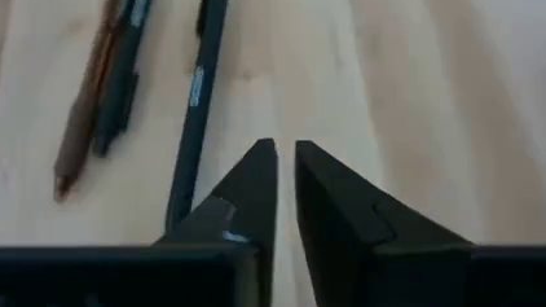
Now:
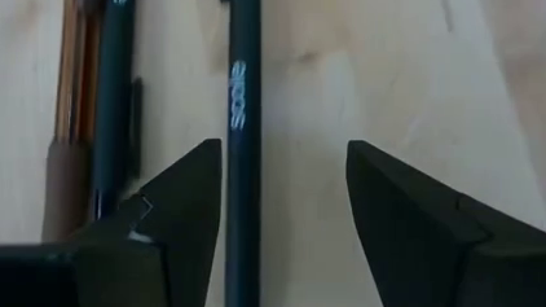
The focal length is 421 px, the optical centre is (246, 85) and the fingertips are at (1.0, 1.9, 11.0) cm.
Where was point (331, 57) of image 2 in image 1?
[260, 79]
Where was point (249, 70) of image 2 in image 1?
[206, 75]
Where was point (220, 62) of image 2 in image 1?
[190, 70]
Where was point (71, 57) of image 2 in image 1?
[98, 52]
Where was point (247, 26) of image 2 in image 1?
[209, 53]
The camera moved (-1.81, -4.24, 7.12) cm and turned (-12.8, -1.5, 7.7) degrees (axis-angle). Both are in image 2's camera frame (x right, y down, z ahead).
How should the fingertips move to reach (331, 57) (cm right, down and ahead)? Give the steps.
In image 1: (260, 79)
Lens distortion: small
Without the rotation = (260, 79) rotated by (12.8, 1.5, -7.7) degrees = (264, -19)
Shift in y = -19 - 57 = -76 px
Pixels from centre = -19 - 85 = -104 px
Depth = (focal length · move down - pixels from centre · move ahead) / shift = (421 · (-4.24) - (-104) · 7.12) / (-76) = (-1785.04 - (-740.48)) / (-76) = -1044.56 / (-76) = 13.7 cm
Right of the camera = (x - centre x) · depth / focal length = (331 - 246) · 13.7 / 421 = 2.8 cm
Down from the camera = (y - centre y) · depth / focal length = (57 - 85) · 13.7 / 421 = -0.9 cm
From the fingertips = (right, down, depth) - fingertips = (2.8, -0.9, 13.7) - (1.0, 1.9, 11.0) = (1.8, -2.8, 2.7) cm
Between the fingers? no
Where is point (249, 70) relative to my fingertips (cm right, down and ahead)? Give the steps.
In image 1: (206, 75)
Lens distortion: small
Without the rotation = (206, 75) rotated by (12.8, 1.5, -7.7) degrees = (209, -16)
Shift in y = -16 - 70 = -86 px
Pixels from centre = -16 - 85 = -101 px
Depth = (focal length · move down - pixels from centre · move ahead) / shift = (421 · (-4.24) - (-101) · 7.12) / (-86) = (-1785.04 - (-719.12)) / (-86) = -1065.92 / (-86) = 12.4 cm
Right of the camera = (x - centre x) · depth / focal length = (249 - 246) · 12.4 / 421 = 0.1 cm
Down from the camera = (y - centre y) · depth / focal length = (70 - 85) · 12.4 / 421 = -0.4 cm
From the fingertips = (right, down, depth) - fingertips = (0.1, -0.4, 12.4) - (1.0, 1.9, 11.0) = (-0.9, -2.3, 1.4) cm
Between the fingers? no
